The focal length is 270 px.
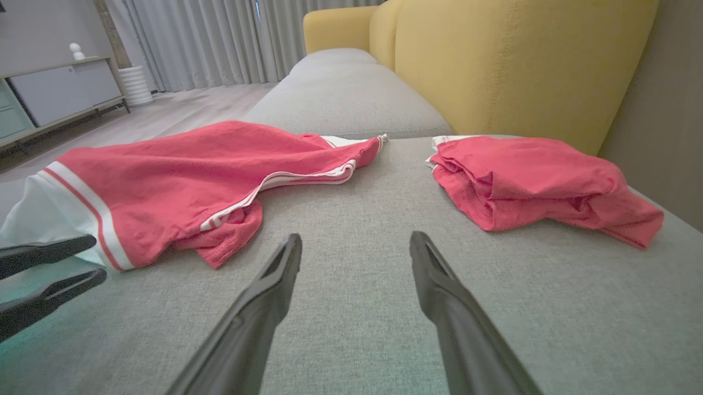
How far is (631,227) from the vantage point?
0.705 feet

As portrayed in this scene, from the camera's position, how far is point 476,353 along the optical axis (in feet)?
0.201

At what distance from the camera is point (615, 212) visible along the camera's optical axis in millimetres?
208

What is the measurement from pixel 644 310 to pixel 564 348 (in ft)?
0.239

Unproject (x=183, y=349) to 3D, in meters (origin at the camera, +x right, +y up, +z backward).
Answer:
(-0.105, -0.081, -0.165)

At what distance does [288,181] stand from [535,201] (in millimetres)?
233

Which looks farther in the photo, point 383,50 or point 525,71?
point 383,50

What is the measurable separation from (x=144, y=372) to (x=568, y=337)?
25.7 centimetres

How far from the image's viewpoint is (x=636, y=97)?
19.98 inches

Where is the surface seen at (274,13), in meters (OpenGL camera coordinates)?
(-0.877, 2.319, -2.990)

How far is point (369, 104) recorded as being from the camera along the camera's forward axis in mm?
670

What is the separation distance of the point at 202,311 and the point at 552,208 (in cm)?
28.1

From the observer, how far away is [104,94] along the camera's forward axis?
2235 mm

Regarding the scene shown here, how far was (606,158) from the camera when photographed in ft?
1.906

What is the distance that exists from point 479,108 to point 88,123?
3.245 meters

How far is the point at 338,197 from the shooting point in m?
0.280

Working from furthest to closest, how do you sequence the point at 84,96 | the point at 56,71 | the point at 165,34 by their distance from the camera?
the point at 165,34 > the point at 84,96 > the point at 56,71

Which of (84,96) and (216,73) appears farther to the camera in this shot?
(216,73)

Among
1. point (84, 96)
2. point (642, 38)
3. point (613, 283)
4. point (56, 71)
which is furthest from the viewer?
point (84, 96)

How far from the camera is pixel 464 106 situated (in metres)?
0.611

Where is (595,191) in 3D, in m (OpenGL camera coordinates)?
(0.189, 0.022, -0.204)

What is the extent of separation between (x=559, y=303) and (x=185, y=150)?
349 mm

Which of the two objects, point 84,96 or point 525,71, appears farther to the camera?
point 84,96
